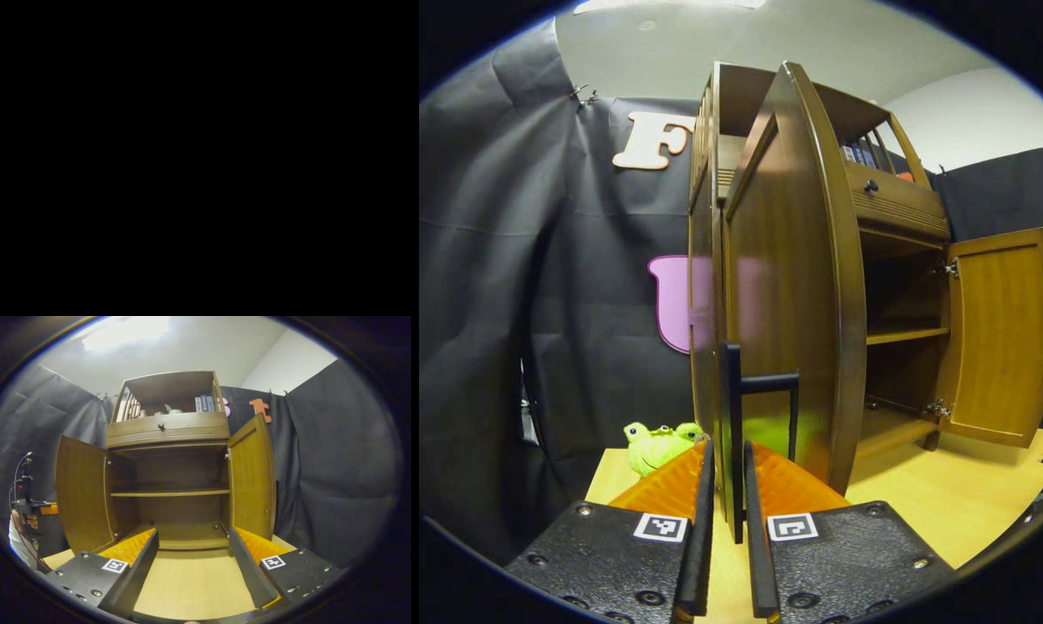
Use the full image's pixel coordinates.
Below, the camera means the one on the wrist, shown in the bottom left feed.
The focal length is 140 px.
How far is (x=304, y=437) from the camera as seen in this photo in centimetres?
95.9

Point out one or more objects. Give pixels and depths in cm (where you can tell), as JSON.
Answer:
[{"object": "cabinet", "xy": [170, 429], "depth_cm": 53.1}, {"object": "table", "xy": [195, 581]}]

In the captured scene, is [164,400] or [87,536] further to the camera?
[164,400]

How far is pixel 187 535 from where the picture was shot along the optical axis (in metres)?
0.718

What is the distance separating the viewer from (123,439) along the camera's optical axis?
49.6 centimetres

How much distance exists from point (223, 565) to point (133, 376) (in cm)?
271.3

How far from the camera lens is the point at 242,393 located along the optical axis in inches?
44.26

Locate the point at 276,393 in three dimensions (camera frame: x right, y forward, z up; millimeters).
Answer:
(885, 1260, 1037)

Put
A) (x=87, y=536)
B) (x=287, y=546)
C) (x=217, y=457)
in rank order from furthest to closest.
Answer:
(x=217, y=457) > (x=287, y=546) > (x=87, y=536)

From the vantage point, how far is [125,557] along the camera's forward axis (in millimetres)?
76

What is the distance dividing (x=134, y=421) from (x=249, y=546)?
2.048ft

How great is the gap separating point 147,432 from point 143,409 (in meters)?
0.574

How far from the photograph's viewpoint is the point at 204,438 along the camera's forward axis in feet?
1.800

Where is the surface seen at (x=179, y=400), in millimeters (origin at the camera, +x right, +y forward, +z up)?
(-187, 928, 609)

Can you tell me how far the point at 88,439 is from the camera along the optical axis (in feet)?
2.352

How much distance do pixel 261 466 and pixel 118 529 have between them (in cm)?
70.4

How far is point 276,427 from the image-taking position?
42.86 inches

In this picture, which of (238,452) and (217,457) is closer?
(238,452)
